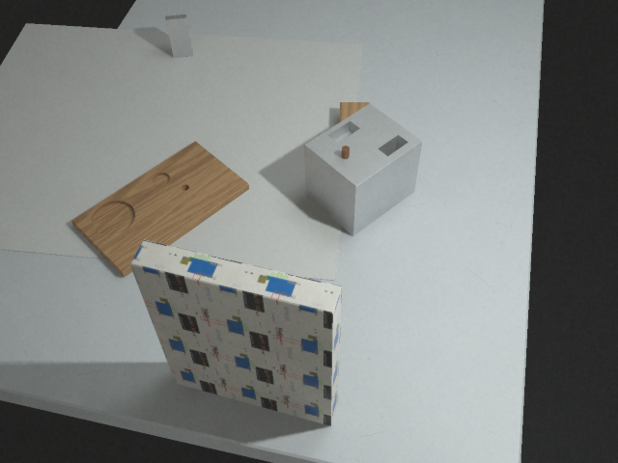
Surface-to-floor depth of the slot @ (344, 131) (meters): 0.013
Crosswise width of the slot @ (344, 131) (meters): 0.014
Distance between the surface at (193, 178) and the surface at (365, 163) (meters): 0.193
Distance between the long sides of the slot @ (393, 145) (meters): 0.014
